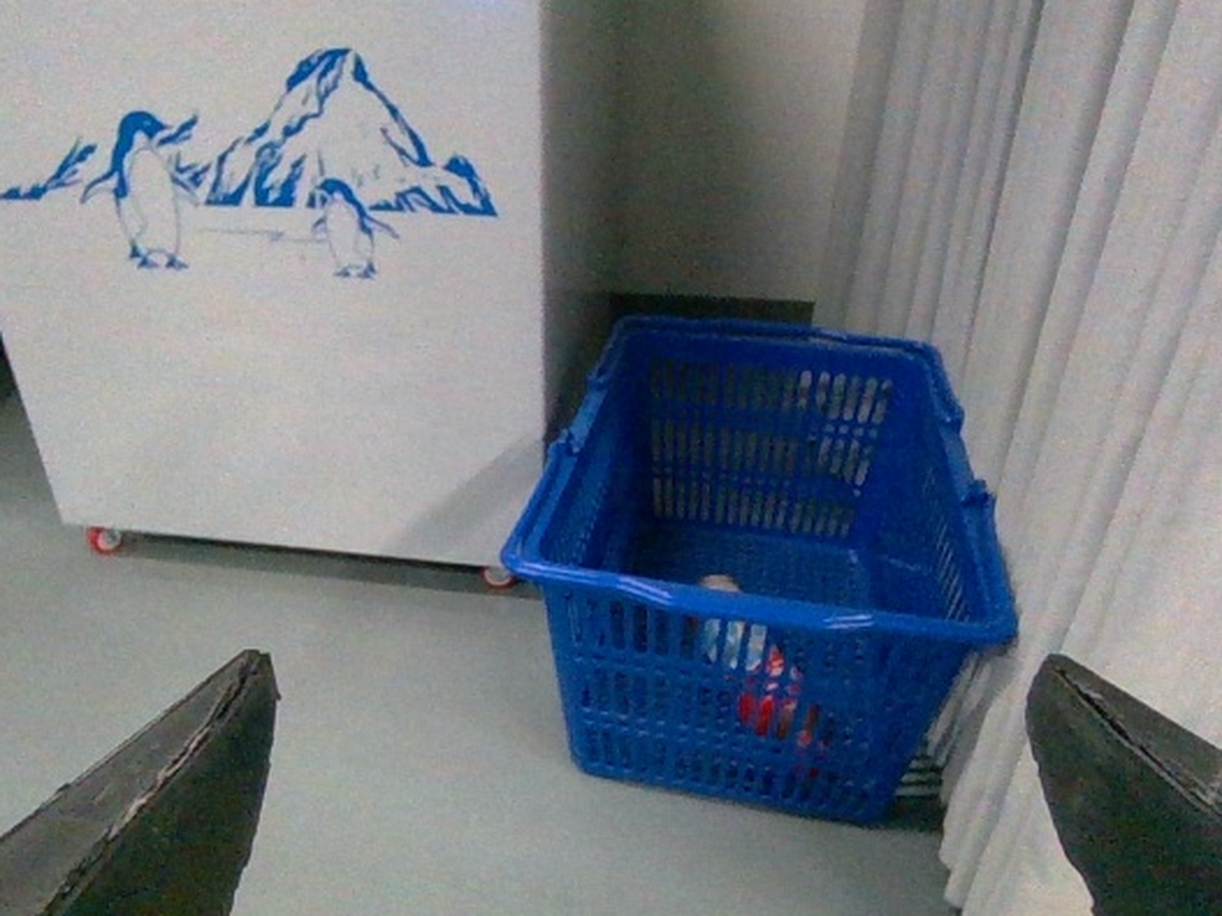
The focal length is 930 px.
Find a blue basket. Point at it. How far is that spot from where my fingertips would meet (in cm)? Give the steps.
Where the fingertips would meet: at (641, 689), depth ≈ 10.0 cm
Blue basket: at (638, 715), depth ≈ 72.5 cm
Forward = object depth − fingertip depth = 72.5 − 10.0 = 62.5 cm
Right of the fingertips ≈ 4.7 cm
Down from the fingertips ≈ 16.1 cm
Distance = √(forward² + right² + down²) = √(62.5² + 4.7² + 16.1²) = 64.7 cm
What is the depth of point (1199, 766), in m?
0.080
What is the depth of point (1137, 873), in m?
0.084
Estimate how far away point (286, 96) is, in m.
0.712
